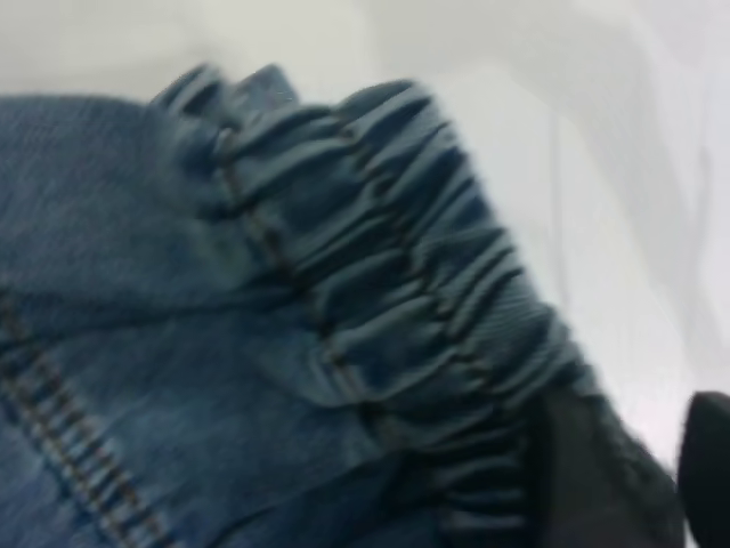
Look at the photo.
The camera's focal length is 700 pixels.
Comparing the spot at pixel (499,70) with the spot at pixel (665,118), the nearer to the camera is the spot at pixel (499,70).
Straight-line distance, the spot at pixel (395,54) to the spot at pixel (694,266): 21.1 cm.
The spot at pixel (585,166) lies at roughly 33.3 cm from the camera.
The scene depth at the spot at pixel (542,69) is 32.4 cm.
The camera is separated from the spot at pixel (694,266) by 38.0 cm.
From the viewpoint of this photo, the spot at pixel (509,97) is 30.9 cm away.
Between the spot at pixel (509,97) and the spot at pixel (585,166), the distance is 5.4 cm.
